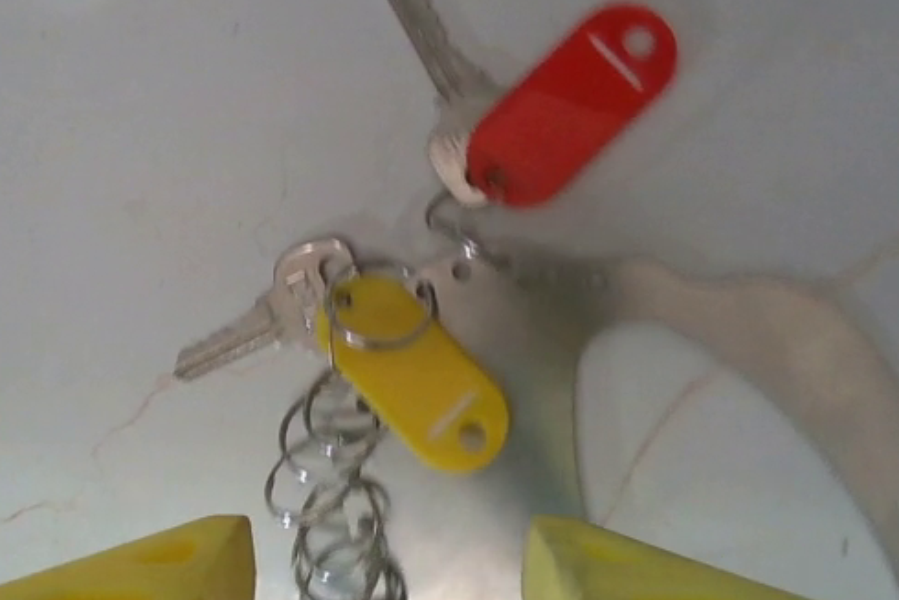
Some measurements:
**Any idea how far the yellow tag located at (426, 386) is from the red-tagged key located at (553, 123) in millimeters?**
60 mm

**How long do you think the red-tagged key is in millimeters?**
48 mm

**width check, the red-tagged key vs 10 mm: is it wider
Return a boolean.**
true

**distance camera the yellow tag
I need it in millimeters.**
149 mm

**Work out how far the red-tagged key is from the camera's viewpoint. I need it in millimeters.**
147 mm

